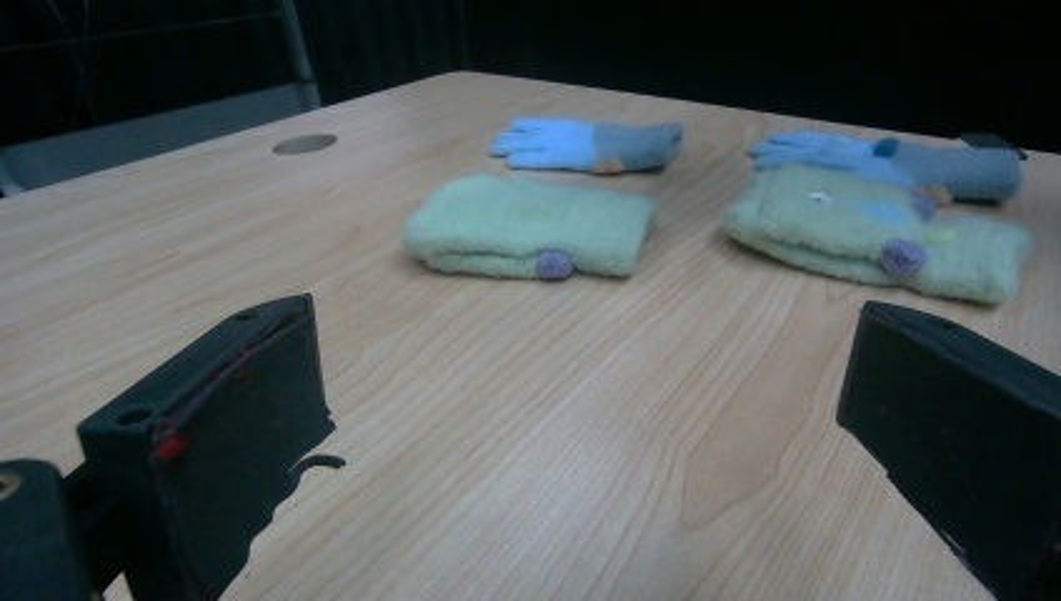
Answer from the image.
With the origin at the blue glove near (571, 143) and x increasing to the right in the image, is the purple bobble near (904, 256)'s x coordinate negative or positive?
positive
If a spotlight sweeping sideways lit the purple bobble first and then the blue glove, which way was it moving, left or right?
left
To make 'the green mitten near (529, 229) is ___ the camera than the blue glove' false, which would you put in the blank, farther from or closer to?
farther from
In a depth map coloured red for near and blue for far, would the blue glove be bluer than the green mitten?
yes
